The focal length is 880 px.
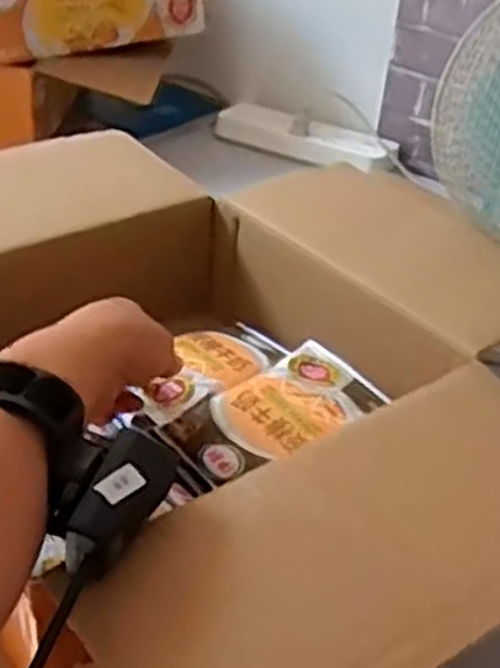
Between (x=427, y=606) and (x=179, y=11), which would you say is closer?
(x=427, y=606)

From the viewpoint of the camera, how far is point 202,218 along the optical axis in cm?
72.0

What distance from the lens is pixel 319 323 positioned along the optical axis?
672 millimetres

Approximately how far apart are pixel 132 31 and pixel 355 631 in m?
0.904

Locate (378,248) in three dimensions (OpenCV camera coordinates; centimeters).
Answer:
(9.7, -6.4, 68.3)

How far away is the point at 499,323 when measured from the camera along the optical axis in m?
0.605

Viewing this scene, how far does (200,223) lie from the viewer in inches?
28.34

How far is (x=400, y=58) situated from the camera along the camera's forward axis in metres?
1.091

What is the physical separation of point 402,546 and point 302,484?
0.185 feet

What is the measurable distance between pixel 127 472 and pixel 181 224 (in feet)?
1.149

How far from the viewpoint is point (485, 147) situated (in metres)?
0.682

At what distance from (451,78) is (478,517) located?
355mm

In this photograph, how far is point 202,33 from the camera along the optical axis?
1180 millimetres

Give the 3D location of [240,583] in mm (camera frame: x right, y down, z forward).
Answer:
(-4, 112, 390)

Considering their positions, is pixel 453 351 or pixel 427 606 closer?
pixel 427 606

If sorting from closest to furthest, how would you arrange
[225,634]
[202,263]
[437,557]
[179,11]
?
[225,634] < [437,557] < [202,263] < [179,11]

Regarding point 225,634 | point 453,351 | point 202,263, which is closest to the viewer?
point 225,634

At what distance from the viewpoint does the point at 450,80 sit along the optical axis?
0.664 metres

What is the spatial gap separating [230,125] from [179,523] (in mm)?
851

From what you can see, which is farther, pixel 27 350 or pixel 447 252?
pixel 447 252

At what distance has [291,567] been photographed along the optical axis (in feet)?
1.314

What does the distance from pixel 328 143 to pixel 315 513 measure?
0.786 metres

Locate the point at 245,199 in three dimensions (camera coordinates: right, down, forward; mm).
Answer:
(-4, -110, 743)
